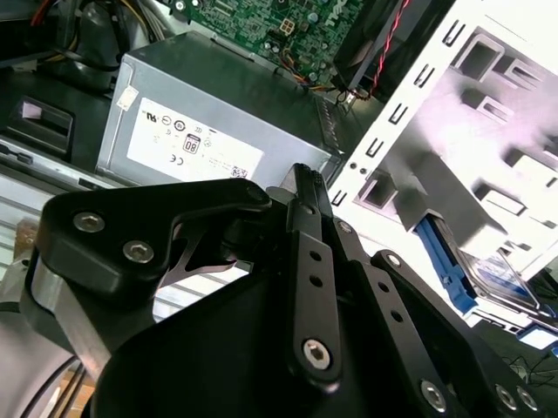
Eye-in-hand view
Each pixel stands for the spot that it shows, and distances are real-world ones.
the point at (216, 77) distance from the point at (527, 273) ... 18.9 inches
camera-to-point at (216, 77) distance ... 9.0 inches
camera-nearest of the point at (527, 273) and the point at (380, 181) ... the point at (380, 181)
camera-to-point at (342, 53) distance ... 9.9 inches
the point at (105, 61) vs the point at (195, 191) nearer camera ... the point at (195, 191)
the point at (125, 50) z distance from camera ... 12.6 inches
